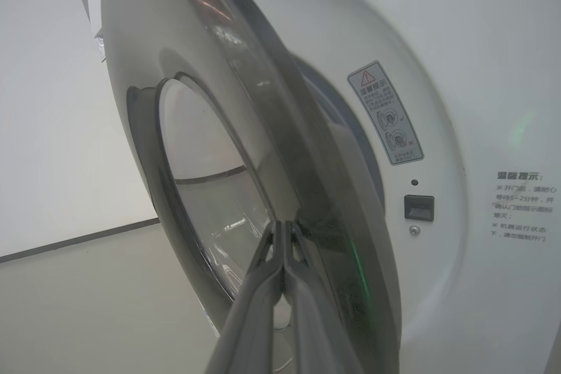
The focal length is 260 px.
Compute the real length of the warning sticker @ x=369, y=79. 3.2 in.
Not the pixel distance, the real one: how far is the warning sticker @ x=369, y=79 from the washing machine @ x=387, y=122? 1.4 in.
